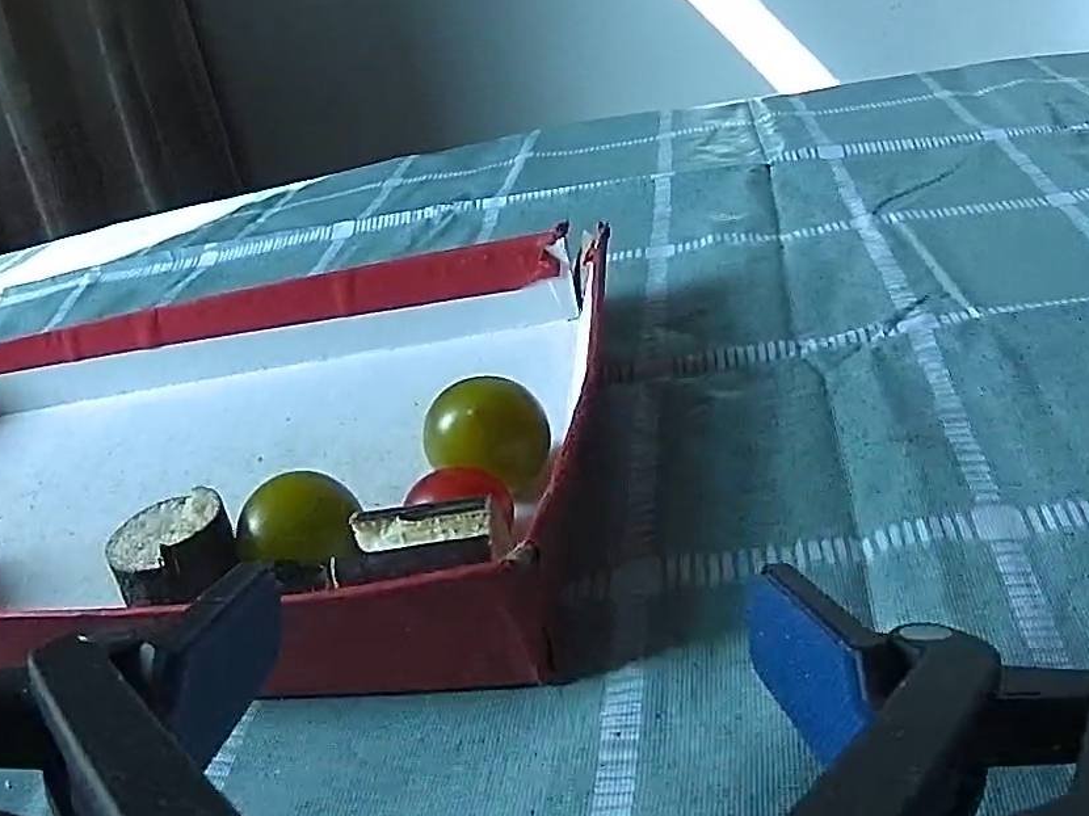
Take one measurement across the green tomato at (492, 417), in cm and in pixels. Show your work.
True span: about 2.6 cm
Opposite edges: (477, 468), (504, 378)
Span in pixels = sqrt((504 - 477)^2 + (468 - 378)^2) = 94 px
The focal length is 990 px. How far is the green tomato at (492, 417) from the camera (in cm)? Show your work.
Depth = focal length * true span / span in pixels = 990 * 2.6 / 94 = 27.4 cm
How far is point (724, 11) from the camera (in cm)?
106.5
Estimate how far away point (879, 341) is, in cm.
29.9
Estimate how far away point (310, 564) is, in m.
0.232
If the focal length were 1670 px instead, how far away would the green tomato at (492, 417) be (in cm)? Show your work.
Depth = focal length * true span / span in pixels = 1670 * 2.6 / 94 = 46.2 cm
